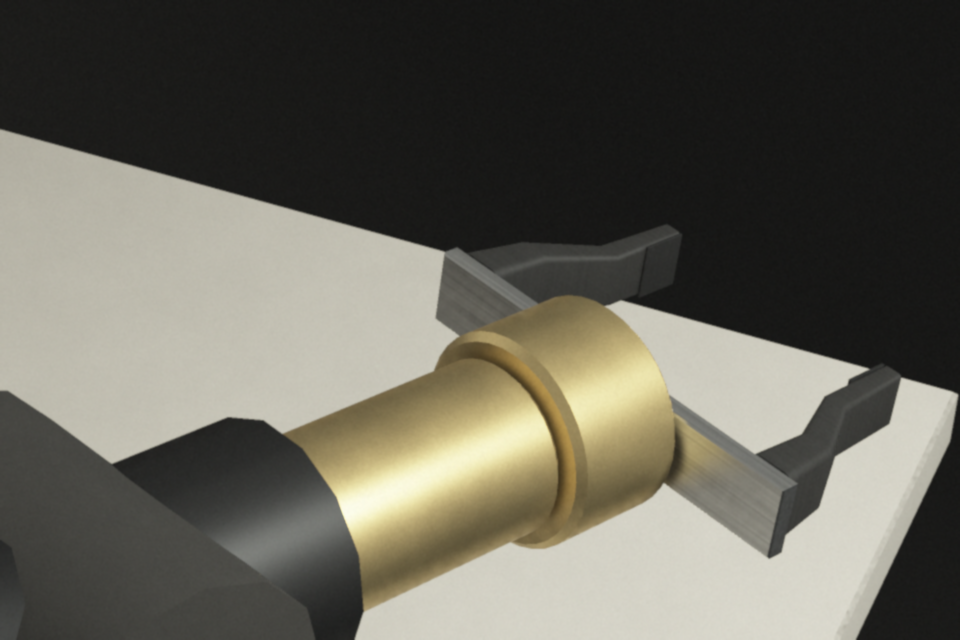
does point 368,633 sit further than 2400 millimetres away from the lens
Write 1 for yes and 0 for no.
0
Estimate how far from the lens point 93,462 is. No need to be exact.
652 millimetres
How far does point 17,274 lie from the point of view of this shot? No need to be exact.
1195 millimetres
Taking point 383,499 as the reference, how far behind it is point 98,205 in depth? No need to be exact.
553 millimetres
